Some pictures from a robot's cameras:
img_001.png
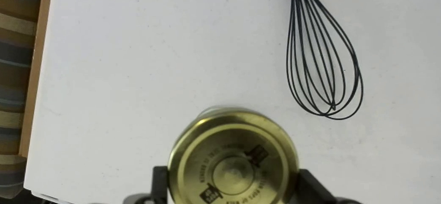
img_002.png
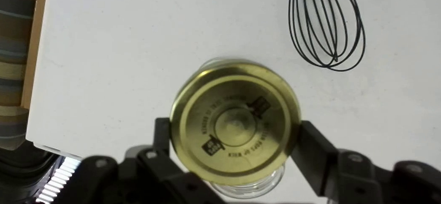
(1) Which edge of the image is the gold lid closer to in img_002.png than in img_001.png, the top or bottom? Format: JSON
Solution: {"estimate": "top"}
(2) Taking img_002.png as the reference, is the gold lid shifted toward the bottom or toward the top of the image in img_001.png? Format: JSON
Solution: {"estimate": "toward the bottom"}
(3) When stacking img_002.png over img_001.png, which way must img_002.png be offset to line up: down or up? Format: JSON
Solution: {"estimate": "down"}
